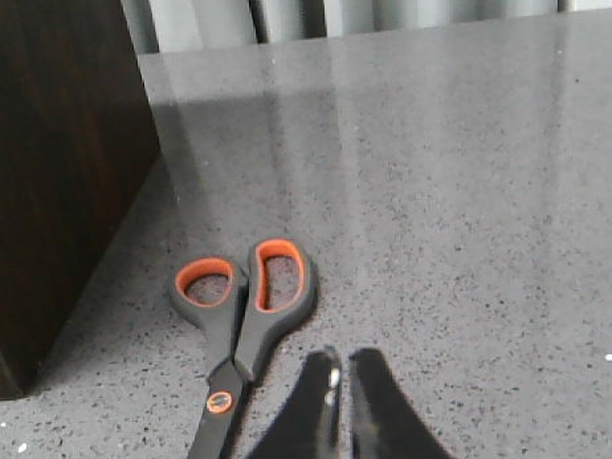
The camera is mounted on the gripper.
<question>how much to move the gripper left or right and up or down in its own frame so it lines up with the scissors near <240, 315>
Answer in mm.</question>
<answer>50 left / 87 down</answer>
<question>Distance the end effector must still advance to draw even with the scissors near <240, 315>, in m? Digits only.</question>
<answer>0.188</answer>
